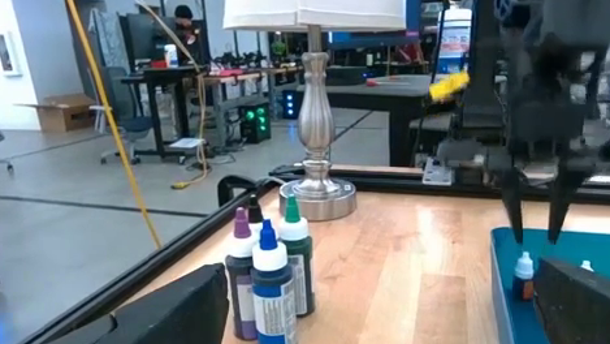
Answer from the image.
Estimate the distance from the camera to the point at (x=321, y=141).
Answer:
0.64 metres
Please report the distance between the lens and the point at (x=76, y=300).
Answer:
1.92 metres
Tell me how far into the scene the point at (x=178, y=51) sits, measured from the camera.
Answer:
3.86 metres
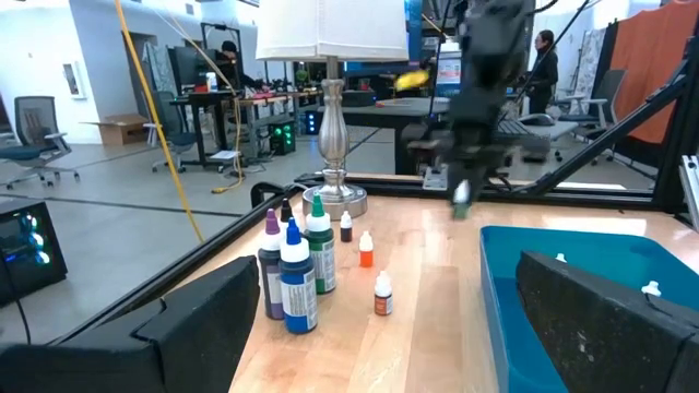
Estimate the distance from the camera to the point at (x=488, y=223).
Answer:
0.60 metres
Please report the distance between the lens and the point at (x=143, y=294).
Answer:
0.41 metres
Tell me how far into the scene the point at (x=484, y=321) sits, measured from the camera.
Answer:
0.37 metres
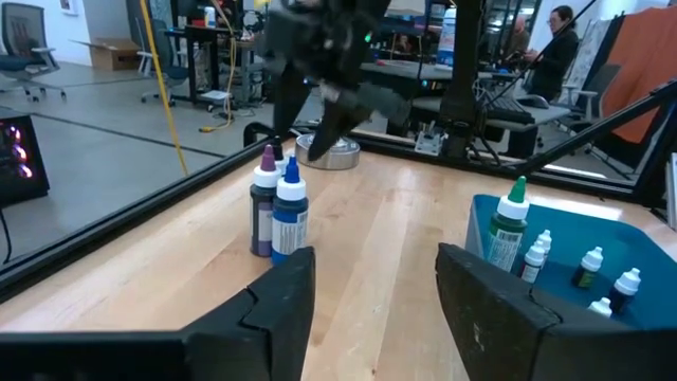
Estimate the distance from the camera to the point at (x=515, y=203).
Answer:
0.32 metres
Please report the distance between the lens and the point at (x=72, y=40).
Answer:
4.87 metres
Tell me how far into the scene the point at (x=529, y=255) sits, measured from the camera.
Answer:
0.36 metres
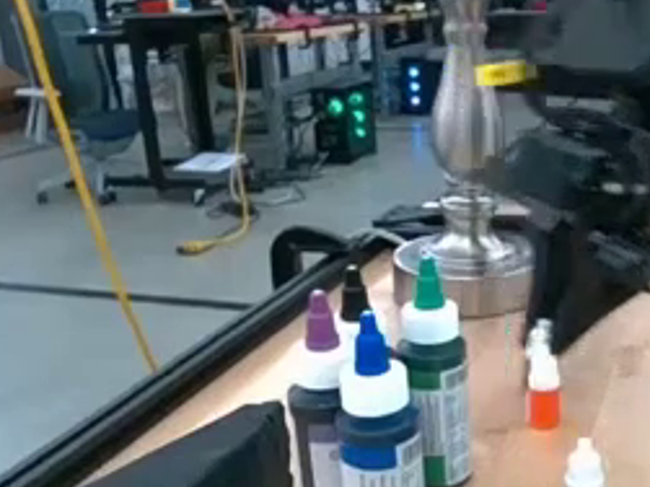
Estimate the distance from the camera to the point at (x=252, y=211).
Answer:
3.82 metres
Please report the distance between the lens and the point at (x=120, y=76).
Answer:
4.08 metres
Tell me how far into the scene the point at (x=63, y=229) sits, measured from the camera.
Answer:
3.99 metres
